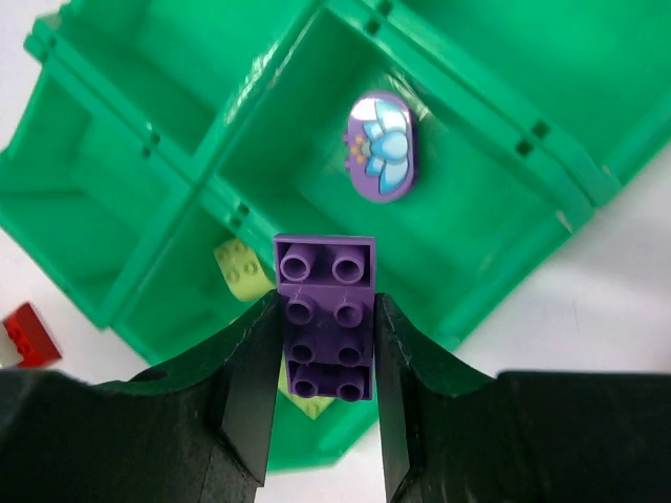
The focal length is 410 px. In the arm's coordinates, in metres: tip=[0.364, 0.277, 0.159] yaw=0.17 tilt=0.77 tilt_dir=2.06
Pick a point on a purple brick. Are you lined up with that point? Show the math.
Purple brick: at (325, 270)
Going straight down, the gripper lands at: (329, 300)
Gap right in the image: about 0.002 m
Gap up in the image: about 0.013 m
Image right, in the arm's axes = (cos(yaw), sin(yaw)) = (cos(0.17), sin(0.17)) = (0.986, 0.169)
Image up, in the arm's axes = (-sin(yaw), cos(yaw)) = (-0.169, 0.986)
Move = gap right * image right + gap up * image up = 0.002 * (0.986, 0.169) + 0.013 * (-0.169, 0.986) = (0.000, 0.013) m
Goal = tip + move = (0.364, 0.277) + (0.000, 0.013) = (0.364, 0.290) m
Distance to move = sqrt(0.000^2 + 0.013^2) = 0.013 m
Lined up (within 0.02 m)? 0.013 < 0.02, so yes
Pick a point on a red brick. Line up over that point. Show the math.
Red brick: at (28, 335)
Going straight down, the gripper lands at: (329, 300)
Gap right in the image: about -0.339 m
Gap up in the image: about -0.096 m
Image right, in the arm's axes = (cos(yaw), sin(yaw)) = (cos(0.17), sin(0.17)) = (0.986, 0.169)
Image up, in the arm's axes = (-sin(yaw), cos(yaw)) = (-0.169, 0.986)
Move = gap right * image right + gap up * image up = -0.339 * (0.986, 0.169) + (-0.096) * (-0.169, 0.986) = (-0.318, -0.152) m
Goal = tip + move = (0.364, 0.277) + (-0.318, -0.152) = (0.046, 0.125) m
Distance to move = sqrt((-0.318)^2 + (-0.152)^2) = 0.352 m
Lined up before the move (within 0.02 m)? 0.352 >= 0.02, so no
